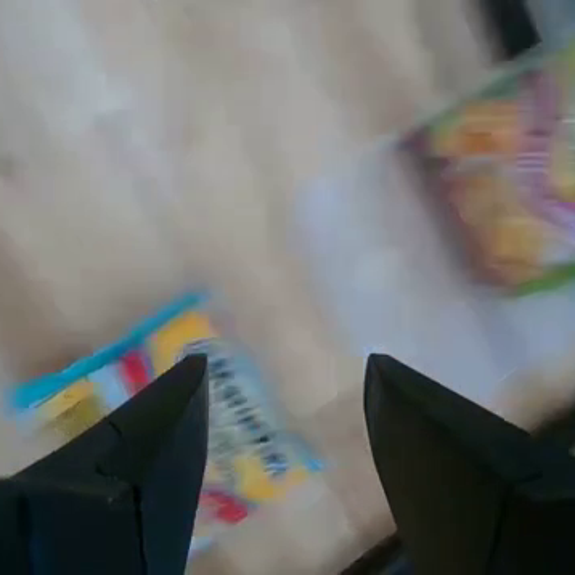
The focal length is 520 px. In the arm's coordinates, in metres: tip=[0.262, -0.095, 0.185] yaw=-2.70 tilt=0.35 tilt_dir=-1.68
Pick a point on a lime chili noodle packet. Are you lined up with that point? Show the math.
Lime chili noodle packet: pixel (550, 175)
Where the gripper would land: (202, 306)
Offset right in the picture: about 0.184 m
Offset up in the picture: about 0.071 m
Picture right, in the arm's axes = (cos(yaw), sin(yaw)) = (cos(-2.70), sin(-2.70)) = (-0.904, -0.427)
Picture up, in the arm's axes = (-sin(yaw), cos(yaw)) = (0.427, -0.904)
Move = offset right * picture right + offset up * picture up = 0.184 * (-0.904, -0.427) + 0.071 * (0.427, -0.904) = (-0.136, -0.143) m
New position = tip + move = (0.262, -0.095) + (-0.136, -0.143) = (0.126, -0.238) m
Length of the move = sqrt((-0.136)^2 + (-0.143)^2) = 0.197 m
Lined up (within 0.02 m)? 0.197 >= 0.02, so no
